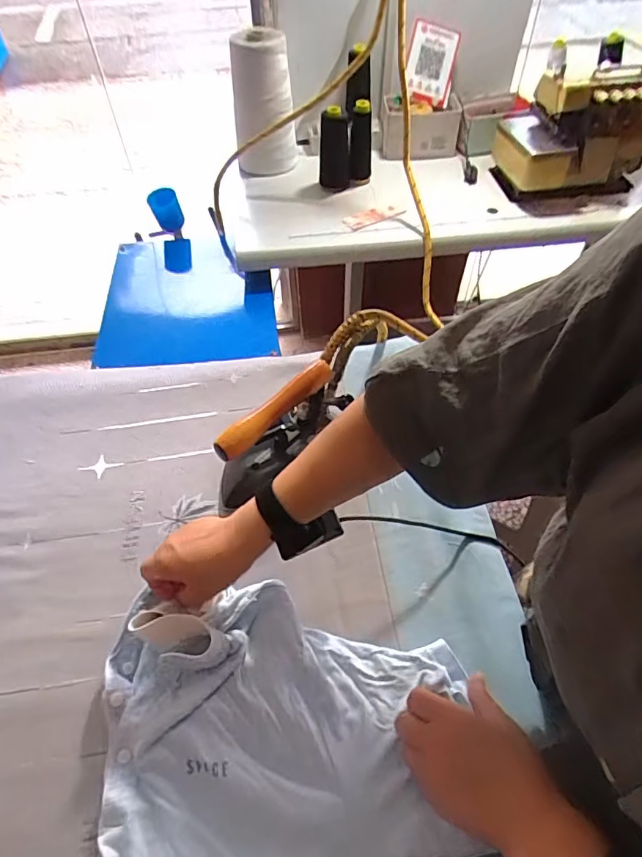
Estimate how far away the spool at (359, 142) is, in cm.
131.3
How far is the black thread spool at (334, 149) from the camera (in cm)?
128.6
